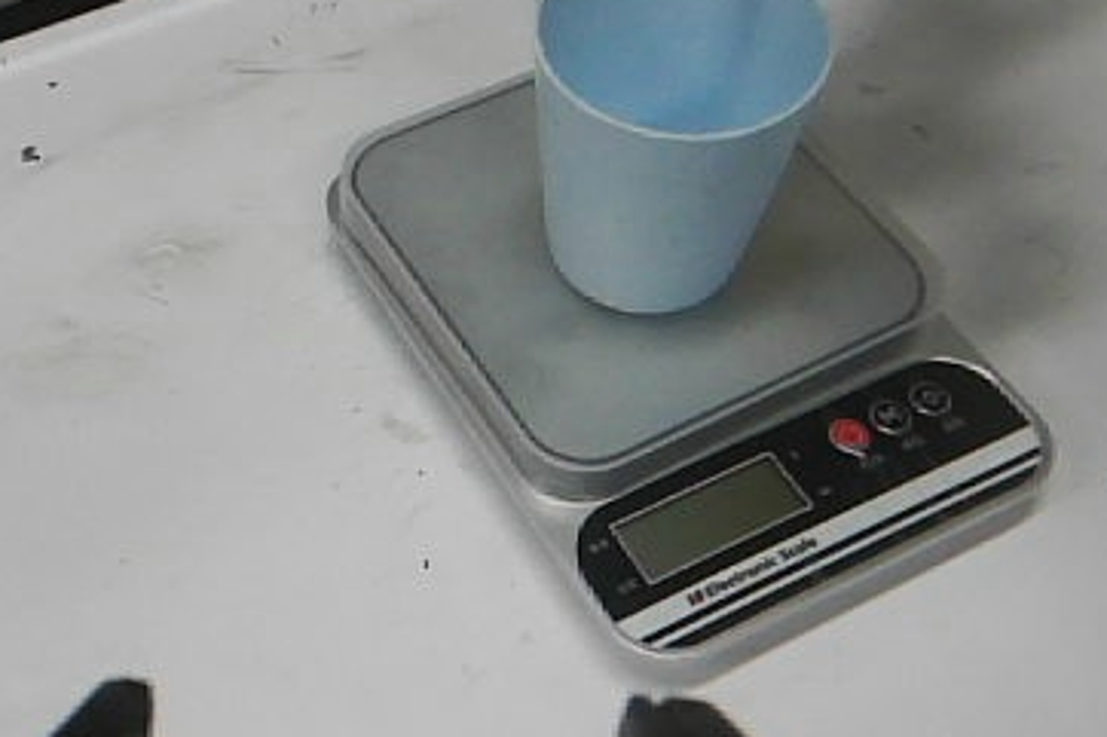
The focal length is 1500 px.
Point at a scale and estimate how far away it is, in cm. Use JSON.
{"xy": [741, 463], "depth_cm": 42.4}
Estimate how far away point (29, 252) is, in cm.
50.2
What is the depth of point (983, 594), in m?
0.426
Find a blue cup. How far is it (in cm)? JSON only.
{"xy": [680, 44], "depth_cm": 41.8}
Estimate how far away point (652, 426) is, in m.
0.416
